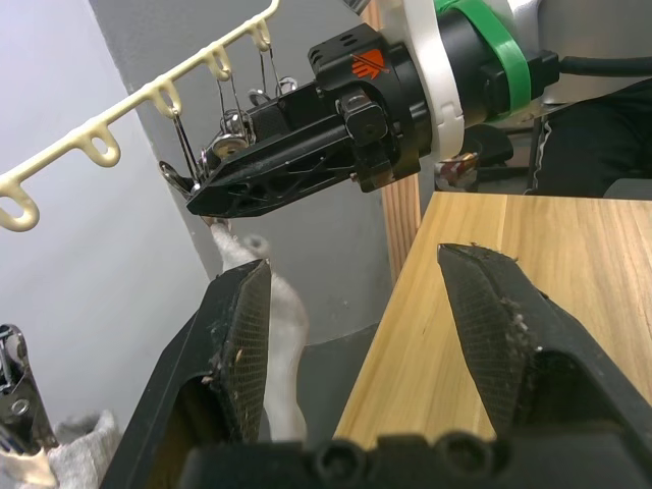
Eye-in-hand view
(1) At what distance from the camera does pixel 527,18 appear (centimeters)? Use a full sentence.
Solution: The camera is separated from pixel 527,18 by 15.3 centimeters.
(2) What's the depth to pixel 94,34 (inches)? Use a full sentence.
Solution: Pixel 94,34 has a depth from the camera of 26.4 inches.
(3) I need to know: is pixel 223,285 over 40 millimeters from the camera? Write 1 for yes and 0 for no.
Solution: 1
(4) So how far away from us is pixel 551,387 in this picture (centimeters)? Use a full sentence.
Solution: Pixel 551,387 appears at a camera distance of 6.5 centimeters.
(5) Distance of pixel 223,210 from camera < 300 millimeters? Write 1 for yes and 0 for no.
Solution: 1
